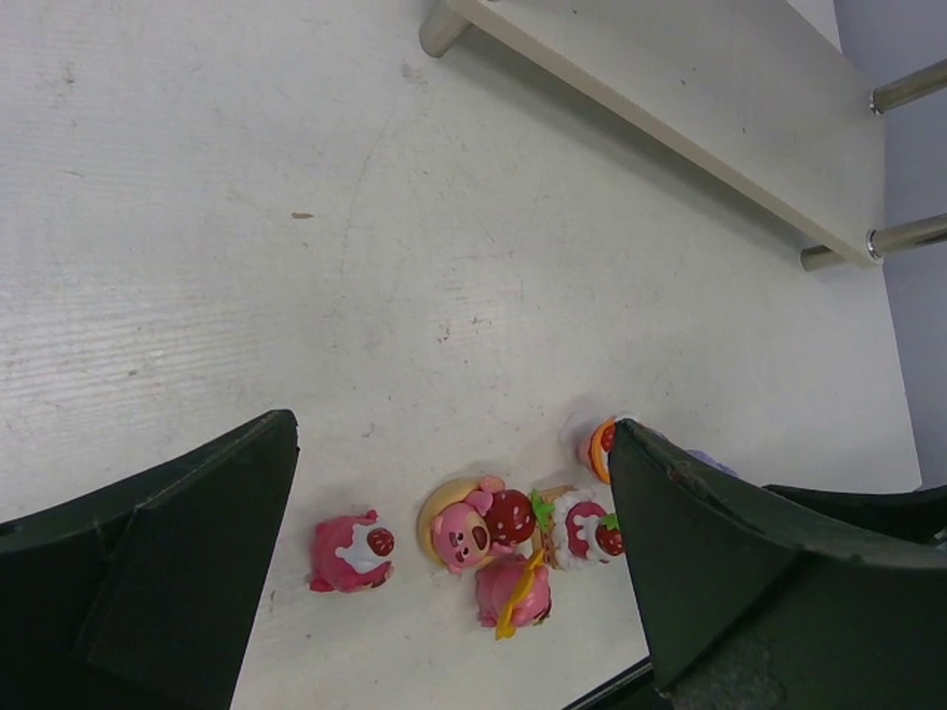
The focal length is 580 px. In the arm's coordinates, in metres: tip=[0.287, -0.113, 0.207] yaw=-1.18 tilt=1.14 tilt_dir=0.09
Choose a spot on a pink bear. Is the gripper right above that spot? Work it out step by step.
Pink bear: pixel (352, 546)
Where the gripper would land: (273, 441)
Gap right in the picture ≈ 0.028 m
Gap up in the picture ≈ -0.050 m
Picture right, in the arm's axes = (cos(yaw), sin(yaw)) = (cos(-1.18), sin(-1.18)) = (0.381, -0.925)
Picture up, in the arm's axes = (-sin(yaw), cos(yaw)) = (0.925, 0.381)
Move = gap right · picture right + gap up · picture up = 0.028 · (0.381, -0.925) + (-0.050) · (0.925, 0.381) = (-0.036, -0.045) m
Target = tip + move = (0.287, -0.113) + (-0.036, -0.045) = (0.251, -0.158) m
Length of the move = √((-0.036)² + (-0.045)²) = 0.058 m
Lined up (within 0.02 m)? 0.058 ≥ 0.02, so no
